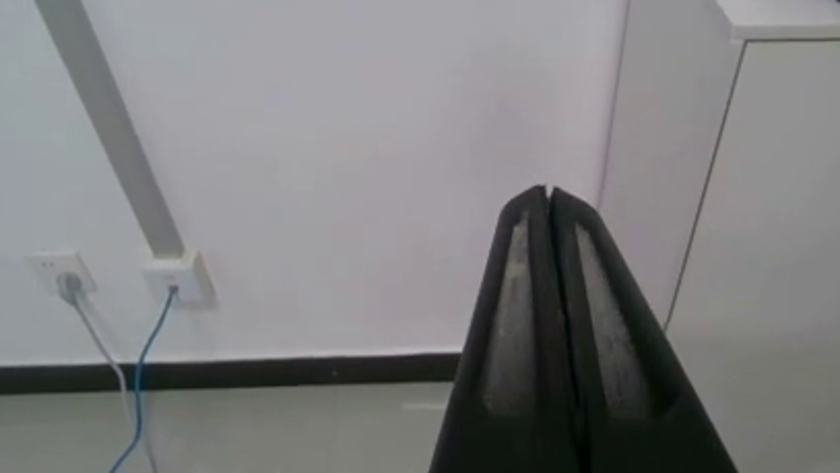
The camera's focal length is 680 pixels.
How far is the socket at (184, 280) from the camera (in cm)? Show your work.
Real size ≈ 6.4 cm
Edge pixels: (151, 288), (207, 276)
Apparent size = sqrt((207 - 151)^2 + (288 - 276)^2) = 57 px
Depth = focal length * real size / apparent size = 680 * 6.4 / 57 = 76.4 cm
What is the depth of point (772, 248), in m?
0.474
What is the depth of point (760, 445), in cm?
69.1
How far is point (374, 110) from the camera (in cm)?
64.1
